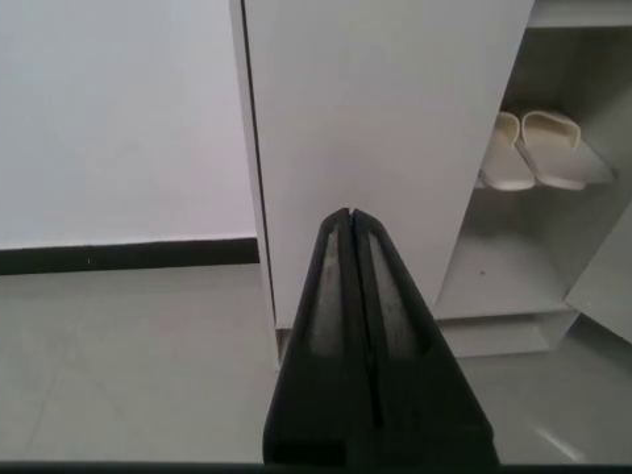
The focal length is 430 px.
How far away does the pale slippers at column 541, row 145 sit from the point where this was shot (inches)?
24.3 in.
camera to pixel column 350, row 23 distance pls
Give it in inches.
13.9 in.
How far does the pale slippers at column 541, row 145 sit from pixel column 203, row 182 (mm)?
555 mm.
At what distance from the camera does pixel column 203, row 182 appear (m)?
0.789 m.
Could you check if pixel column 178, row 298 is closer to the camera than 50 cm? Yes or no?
No.
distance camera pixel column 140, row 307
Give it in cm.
84.6 cm.
